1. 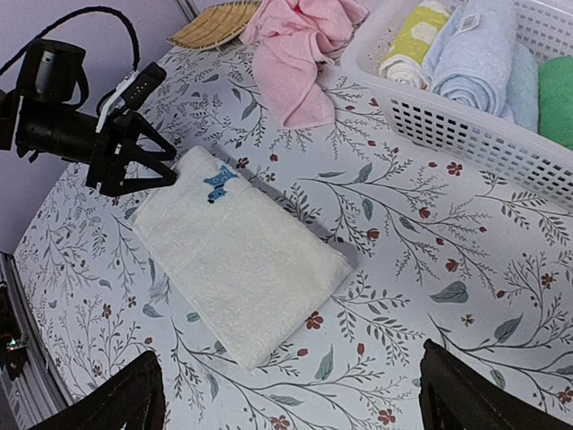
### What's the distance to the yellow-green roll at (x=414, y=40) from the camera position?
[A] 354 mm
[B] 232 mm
[B]

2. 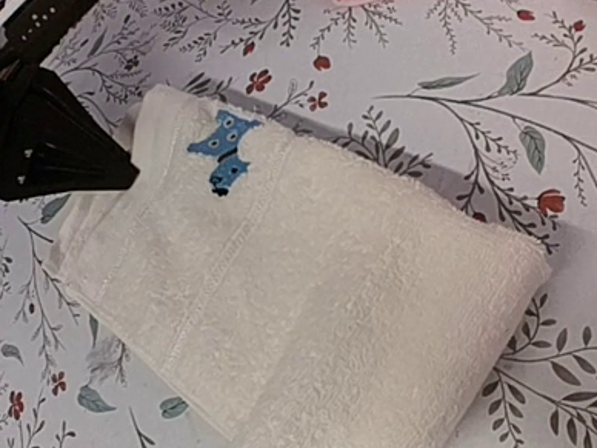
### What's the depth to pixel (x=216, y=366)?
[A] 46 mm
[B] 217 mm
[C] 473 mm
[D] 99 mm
[B]

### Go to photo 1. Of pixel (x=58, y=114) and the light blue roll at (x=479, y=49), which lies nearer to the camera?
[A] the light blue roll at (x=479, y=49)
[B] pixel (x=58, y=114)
[A]

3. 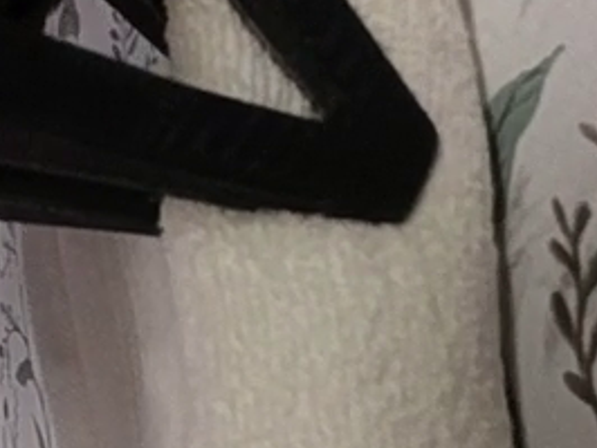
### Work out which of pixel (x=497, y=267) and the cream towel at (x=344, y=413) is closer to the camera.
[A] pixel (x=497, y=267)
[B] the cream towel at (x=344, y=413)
[B]

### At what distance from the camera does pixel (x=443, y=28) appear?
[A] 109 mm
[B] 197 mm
[A]

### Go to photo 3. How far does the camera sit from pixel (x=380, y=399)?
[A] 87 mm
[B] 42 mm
[A]

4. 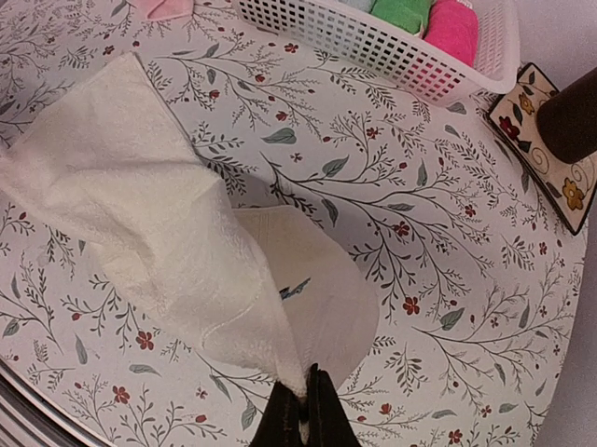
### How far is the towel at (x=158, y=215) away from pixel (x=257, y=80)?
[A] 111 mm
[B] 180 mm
[B]

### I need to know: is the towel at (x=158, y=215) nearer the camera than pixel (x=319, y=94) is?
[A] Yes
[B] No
[A]

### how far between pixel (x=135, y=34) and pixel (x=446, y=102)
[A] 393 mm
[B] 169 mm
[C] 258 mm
[A]

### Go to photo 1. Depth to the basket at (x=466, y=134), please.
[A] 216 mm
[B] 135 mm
[A]

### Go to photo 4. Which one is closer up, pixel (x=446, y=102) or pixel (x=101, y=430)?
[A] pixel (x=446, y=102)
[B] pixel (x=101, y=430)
[B]

